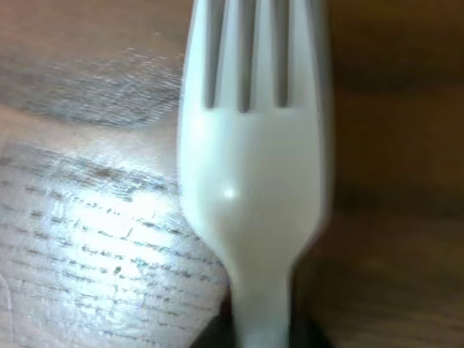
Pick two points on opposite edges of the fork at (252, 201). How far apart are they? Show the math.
Actual size ≈ 3.0 cm
Opposite edges: (182, 201), (326, 201)
Apparent size = 326 − 182 = 144 px
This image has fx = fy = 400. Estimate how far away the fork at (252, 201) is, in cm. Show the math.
Distance from the camera = focal length × actual size ÷ apparent size = 400 × 3.0 ÷ 144 = 8.3 cm
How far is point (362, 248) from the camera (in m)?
0.087
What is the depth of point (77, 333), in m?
0.102
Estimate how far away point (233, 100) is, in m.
0.075
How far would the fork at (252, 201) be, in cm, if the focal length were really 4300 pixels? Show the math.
Distance from the camera = focal length × actual size ÷ apparent size = 4300 × 3.0 ÷ 144 = 89.6 cm
